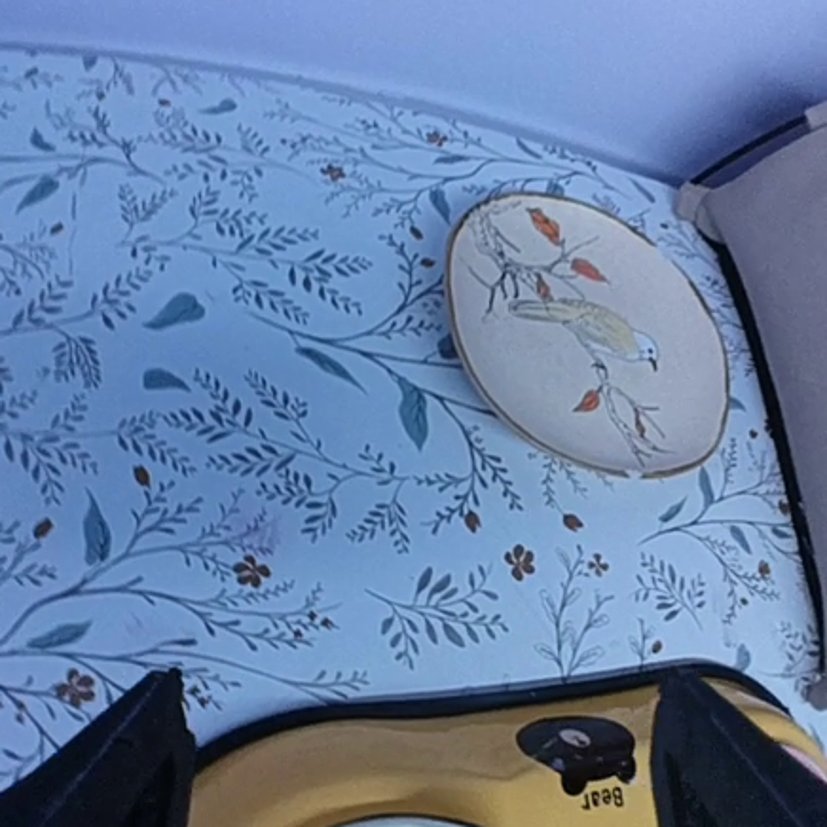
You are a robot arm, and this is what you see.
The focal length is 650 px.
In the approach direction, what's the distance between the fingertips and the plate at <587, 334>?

~11.4 inches.

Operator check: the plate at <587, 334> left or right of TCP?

Right.

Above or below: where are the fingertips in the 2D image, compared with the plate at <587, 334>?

Below.

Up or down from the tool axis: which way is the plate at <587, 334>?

Down.

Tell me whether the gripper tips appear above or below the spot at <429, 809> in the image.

Above.

